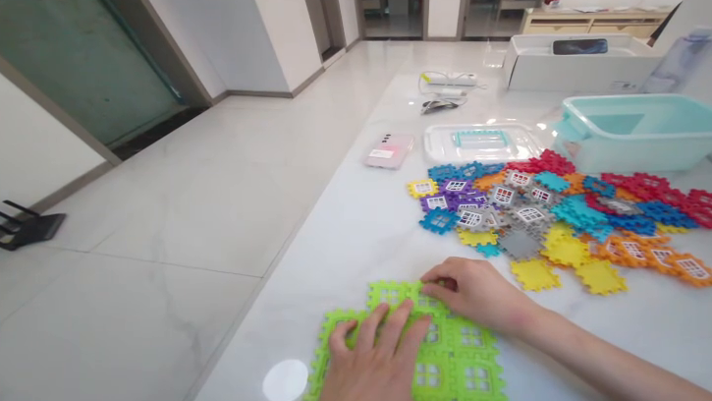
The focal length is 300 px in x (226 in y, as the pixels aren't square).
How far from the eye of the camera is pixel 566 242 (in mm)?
391

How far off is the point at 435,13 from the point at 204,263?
12.755 feet

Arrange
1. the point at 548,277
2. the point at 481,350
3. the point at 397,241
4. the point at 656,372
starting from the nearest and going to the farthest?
the point at 656,372, the point at 481,350, the point at 548,277, the point at 397,241

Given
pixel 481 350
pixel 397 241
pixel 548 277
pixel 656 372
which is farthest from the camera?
pixel 397 241

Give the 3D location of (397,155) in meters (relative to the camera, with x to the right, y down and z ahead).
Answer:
(0.090, -0.123, 0.612)

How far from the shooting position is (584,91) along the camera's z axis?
724 millimetres

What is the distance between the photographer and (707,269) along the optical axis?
344 millimetres

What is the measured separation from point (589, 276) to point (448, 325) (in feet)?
0.649

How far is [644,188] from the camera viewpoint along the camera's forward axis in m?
0.448

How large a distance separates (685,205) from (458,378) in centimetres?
48.7

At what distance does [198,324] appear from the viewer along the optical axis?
131.2 cm

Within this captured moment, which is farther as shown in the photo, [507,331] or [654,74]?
[654,74]

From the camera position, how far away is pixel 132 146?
2601 millimetres

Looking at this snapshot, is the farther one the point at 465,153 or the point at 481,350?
the point at 465,153

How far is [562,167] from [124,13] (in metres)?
2.725

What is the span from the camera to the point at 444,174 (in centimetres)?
54.1

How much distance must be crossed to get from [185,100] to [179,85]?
0.224 metres

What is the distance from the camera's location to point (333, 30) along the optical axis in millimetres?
3241

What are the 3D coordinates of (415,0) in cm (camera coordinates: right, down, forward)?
(105.5, -464.3, 486.8)

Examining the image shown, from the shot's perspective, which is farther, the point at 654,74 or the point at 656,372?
the point at 654,74

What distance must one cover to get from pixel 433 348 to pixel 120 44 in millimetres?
2820

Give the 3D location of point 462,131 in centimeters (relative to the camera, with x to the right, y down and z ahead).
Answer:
(24.1, -20.3, 63.7)

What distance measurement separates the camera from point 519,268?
392 millimetres
